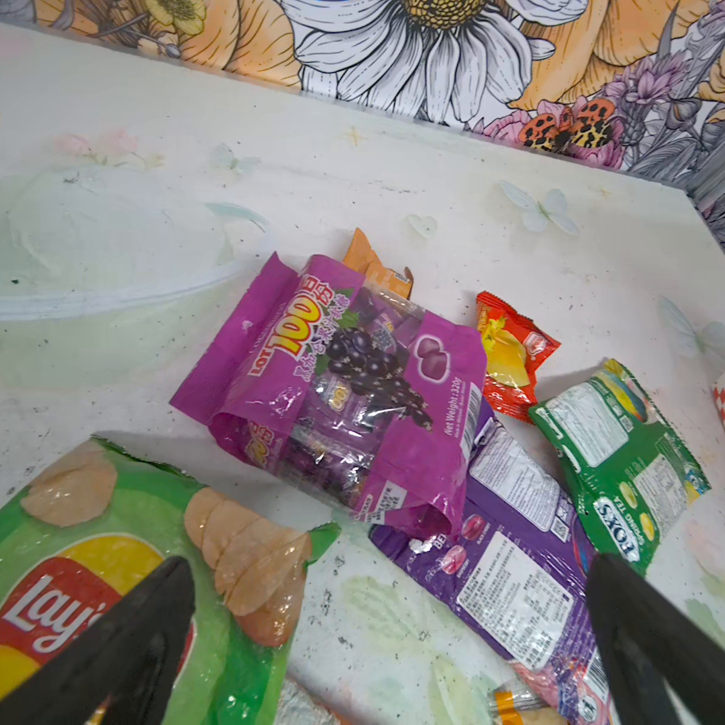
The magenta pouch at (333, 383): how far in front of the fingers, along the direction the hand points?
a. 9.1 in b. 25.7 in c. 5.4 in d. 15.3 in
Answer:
c.
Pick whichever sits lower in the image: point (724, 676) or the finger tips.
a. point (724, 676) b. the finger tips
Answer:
a.
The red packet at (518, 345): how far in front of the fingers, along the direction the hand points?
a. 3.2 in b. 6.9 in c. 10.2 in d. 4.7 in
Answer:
c.
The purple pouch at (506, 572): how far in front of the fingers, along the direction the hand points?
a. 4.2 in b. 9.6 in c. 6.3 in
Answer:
a.
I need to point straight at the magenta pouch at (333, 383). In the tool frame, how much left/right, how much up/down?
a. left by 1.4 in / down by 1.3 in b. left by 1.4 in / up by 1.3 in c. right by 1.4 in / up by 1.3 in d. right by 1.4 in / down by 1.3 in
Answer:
a.
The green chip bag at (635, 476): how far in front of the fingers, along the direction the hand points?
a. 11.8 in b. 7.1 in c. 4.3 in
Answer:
b.
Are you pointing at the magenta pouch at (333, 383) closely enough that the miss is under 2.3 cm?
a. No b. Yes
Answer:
a.
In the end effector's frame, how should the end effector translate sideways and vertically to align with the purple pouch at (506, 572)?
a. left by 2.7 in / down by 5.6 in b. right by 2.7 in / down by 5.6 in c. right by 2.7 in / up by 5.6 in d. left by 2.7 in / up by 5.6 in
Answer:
b.
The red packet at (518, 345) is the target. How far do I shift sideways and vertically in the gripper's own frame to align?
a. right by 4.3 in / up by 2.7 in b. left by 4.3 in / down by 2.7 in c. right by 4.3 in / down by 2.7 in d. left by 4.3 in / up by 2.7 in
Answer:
c.
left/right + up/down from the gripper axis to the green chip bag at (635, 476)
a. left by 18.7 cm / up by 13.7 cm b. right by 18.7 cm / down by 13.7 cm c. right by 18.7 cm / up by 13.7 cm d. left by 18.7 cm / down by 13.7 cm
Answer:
b.
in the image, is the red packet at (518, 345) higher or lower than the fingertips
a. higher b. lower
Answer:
a.
